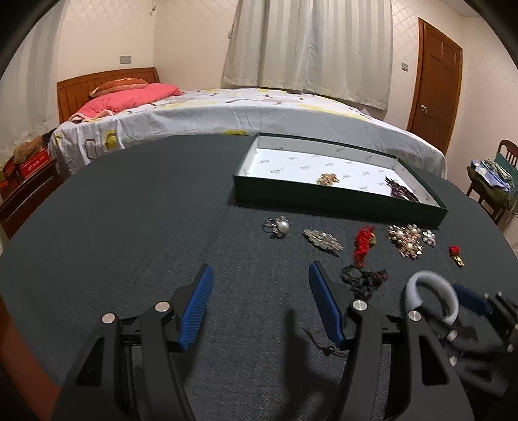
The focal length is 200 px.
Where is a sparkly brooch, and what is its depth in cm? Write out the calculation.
Pixel: (322, 240)
Opposite edges: (303, 233), (343, 248)
Span in the image = √((343 - 303)² + (248 - 233)²) = 43 px
Actual span ≈ 4.3 cm
Depth = focal length × actual span / span in the image = 200 × 4.3 / 43 = 20.0 cm
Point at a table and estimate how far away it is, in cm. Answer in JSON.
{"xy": [113, 227], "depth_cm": 19.4}
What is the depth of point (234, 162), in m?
0.354
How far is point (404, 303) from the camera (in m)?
0.134
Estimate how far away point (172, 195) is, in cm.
25.4
